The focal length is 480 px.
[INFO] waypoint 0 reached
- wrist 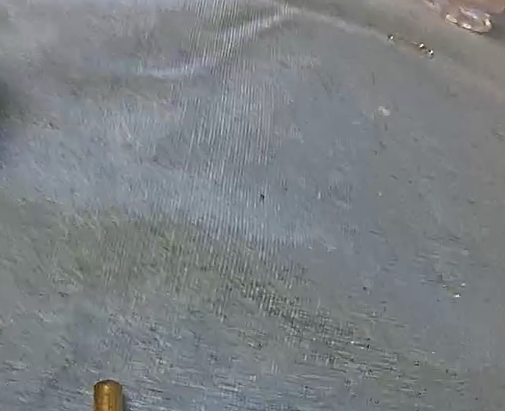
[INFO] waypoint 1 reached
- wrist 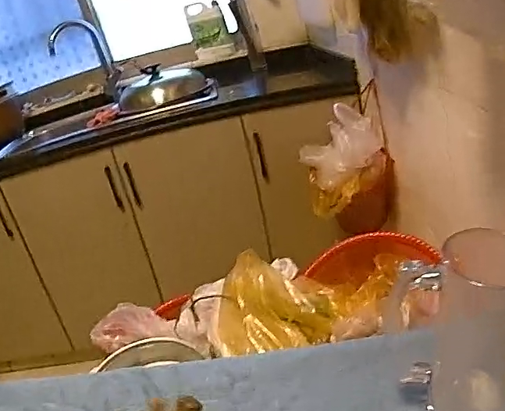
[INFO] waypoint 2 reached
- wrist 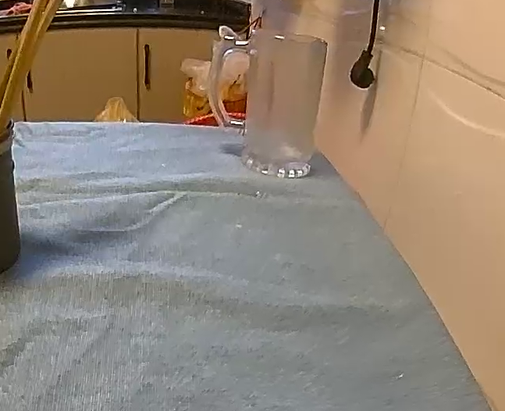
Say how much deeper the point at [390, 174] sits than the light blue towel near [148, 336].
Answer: The point at [390, 174] is farther by 41.2 centimetres.
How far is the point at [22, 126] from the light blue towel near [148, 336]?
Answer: Somewhere around 42.2 centimetres.
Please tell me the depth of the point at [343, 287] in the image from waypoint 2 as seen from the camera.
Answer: Approximately 35.4 centimetres.
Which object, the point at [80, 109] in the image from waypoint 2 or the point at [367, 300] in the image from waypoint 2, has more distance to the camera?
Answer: I think the point at [80, 109] in the image from waypoint 2.
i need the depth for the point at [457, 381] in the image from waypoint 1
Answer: 33.4 centimetres or so.
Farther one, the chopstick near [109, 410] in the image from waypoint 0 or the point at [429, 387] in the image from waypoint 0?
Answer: It's the point at [429, 387] in the image from waypoint 0.
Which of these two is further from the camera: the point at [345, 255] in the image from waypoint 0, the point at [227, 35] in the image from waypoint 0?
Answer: The point at [227, 35] in the image from waypoint 0, by depth.
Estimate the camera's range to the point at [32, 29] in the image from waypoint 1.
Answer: It's 176.0 centimetres away.
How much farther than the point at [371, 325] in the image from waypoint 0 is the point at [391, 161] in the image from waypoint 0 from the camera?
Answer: Roughly 3.9 centimetres farther from the camera.
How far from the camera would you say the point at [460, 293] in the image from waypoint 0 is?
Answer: It's about 16.8 centimetres away.
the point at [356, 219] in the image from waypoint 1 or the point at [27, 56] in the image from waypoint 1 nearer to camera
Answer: The point at [356, 219] in the image from waypoint 1, it seems.
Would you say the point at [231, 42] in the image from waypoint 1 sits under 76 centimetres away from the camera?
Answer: nope
